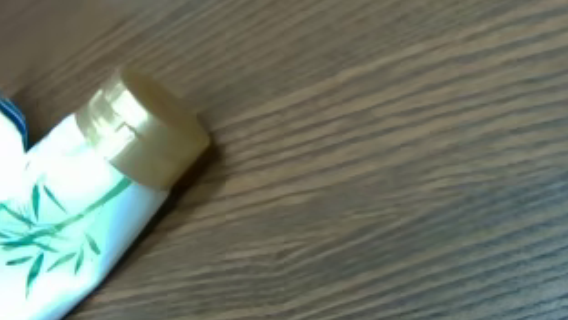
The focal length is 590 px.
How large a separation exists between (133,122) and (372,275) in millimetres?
109

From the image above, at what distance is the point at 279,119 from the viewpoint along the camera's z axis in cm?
24.9

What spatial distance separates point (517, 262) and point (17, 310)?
0.657ft

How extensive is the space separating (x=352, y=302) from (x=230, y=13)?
18.1cm

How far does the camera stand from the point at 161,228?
25.7cm

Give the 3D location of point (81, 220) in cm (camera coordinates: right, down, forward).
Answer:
(-7.9, 2.4, 23.9)

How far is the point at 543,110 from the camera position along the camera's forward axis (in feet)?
0.59

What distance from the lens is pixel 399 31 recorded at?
234mm

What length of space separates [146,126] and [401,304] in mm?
118

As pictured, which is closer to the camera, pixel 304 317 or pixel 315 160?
pixel 304 317

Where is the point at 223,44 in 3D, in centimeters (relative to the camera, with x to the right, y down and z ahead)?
(-3.0, -5.8, 30.1)

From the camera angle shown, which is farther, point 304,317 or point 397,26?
point 397,26

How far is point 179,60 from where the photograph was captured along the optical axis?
316 mm

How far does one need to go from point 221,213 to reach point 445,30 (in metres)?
0.11

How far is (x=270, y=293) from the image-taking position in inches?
8.14

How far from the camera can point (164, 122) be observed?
235 millimetres

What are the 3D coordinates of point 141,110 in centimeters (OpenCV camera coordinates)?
(-5.4, -1.9, 23.2)

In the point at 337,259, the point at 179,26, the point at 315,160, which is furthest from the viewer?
the point at 179,26

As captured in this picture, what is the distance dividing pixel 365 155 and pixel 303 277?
4.9 centimetres

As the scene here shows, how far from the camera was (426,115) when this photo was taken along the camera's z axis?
0.674 ft

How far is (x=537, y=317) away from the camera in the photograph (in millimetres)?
151

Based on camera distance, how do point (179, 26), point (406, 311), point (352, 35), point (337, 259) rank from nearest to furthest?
point (406, 311), point (337, 259), point (352, 35), point (179, 26)

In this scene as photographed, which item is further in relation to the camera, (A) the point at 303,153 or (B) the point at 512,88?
(A) the point at 303,153
